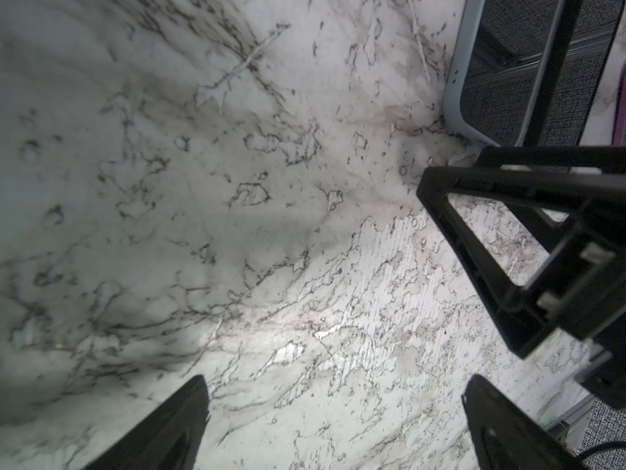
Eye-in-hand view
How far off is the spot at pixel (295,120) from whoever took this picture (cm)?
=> 11.1 centimeters.
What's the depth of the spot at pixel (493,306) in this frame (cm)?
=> 10.2 centimeters.
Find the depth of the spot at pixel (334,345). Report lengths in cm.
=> 14.5 centimeters.
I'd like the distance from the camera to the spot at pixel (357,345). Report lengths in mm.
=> 153 millimeters.
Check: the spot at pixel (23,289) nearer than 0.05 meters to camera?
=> No.
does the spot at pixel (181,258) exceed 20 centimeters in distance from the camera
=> No.
